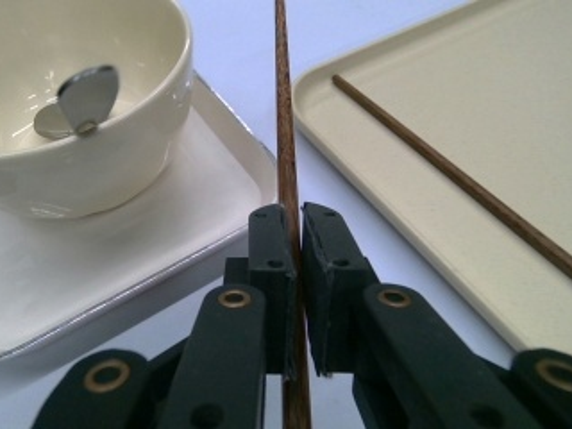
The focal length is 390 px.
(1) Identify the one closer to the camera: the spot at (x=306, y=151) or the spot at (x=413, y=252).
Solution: It looks like the spot at (x=413, y=252) is nearer.
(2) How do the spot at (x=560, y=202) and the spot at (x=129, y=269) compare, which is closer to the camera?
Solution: Going with the spot at (x=129, y=269).
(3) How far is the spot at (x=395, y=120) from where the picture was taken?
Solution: Roughly 0.212 m from the viewpoint.
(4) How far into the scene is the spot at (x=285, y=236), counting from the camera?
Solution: About 0.089 m.
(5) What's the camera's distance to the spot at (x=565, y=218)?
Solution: Its depth is about 0.185 m.
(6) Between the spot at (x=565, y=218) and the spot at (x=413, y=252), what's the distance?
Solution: My estimate is 0.073 m.
